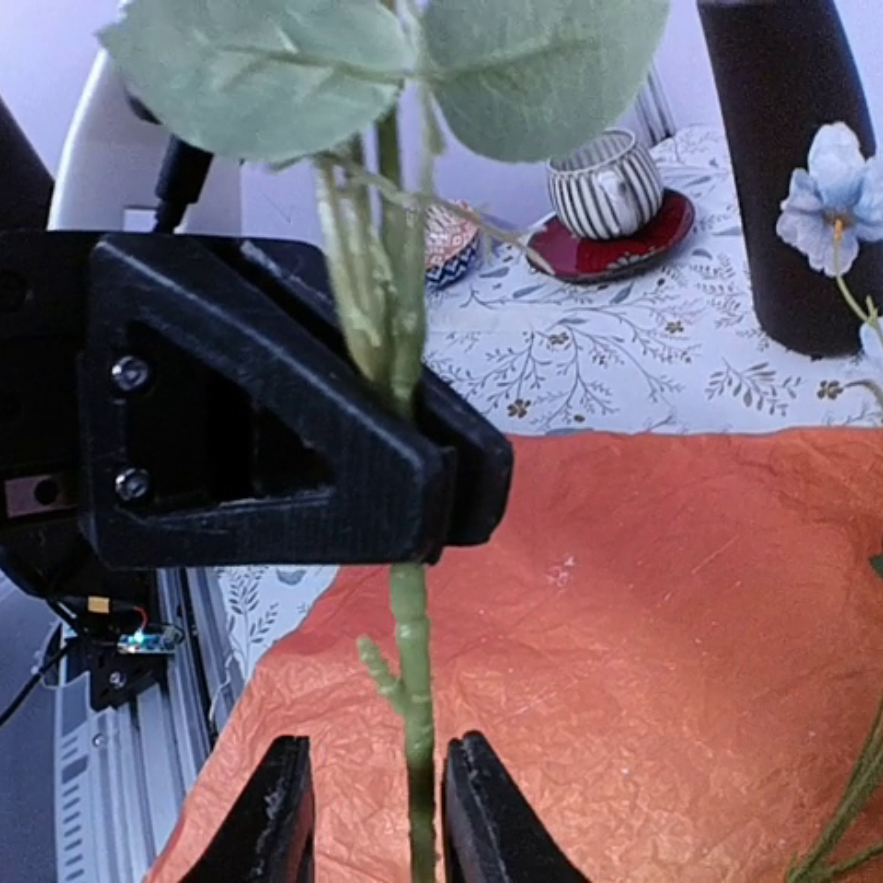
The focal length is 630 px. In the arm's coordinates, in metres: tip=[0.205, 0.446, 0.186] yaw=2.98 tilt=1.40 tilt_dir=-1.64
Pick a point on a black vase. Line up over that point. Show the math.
Black vase: pixel (780, 56)
Going straight down, the gripper lands: below the image
Gap right in the image: about 0.226 m
Gap up in the image: about 0.228 m
Image right, in the arm's axes = (cos(yaw), sin(yaw)) = (cos(2.98), sin(2.98)) = (-0.987, 0.161)
Image up, in the arm's axes = (-sin(yaw), cos(yaw)) = (-0.161, -0.987)
Move = gap right * image right + gap up * image up = 0.226 * (-0.987, 0.161) + 0.228 * (-0.161, -0.987) = (-0.260, -0.189) m
Goal = tip + move = (0.205, 0.446) + (-0.260, -0.189) = (-0.055, 0.257) m
Distance to move = sqrt((-0.260)^2 + (-0.189)^2) = 0.321 m
Lined up to begin with (within 0.02 m)? 0.321 >= 0.02, so no
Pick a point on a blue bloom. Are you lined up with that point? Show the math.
Blue bloom: pixel (841, 197)
Going straight down, the gripper lands: below the image
Gap right in the image: about 0.216 m
Gap up in the image: about 0.188 m
Image right, in the arm's axes = (cos(yaw), sin(yaw)) = (cos(2.98), sin(2.98)) = (-0.987, 0.161)
Image up, in the arm's axes = (-sin(yaw), cos(yaw)) = (-0.161, -0.987)
Move = gap right * image right + gap up * image up = 0.216 * (-0.987, 0.161) + 0.188 * (-0.161, -0.987) = (-0.243, -0.151) m
Goal = tip + move = (0.205, 0.446) + (-0.243, -0.151) = (-0.038, 0.295) m
Distance to move = sqrt((-0.243)^2 + (-0.151)^2) = 0.286 m
Lined up (within 0.02 m)? 0.286 >= 0.02, so no
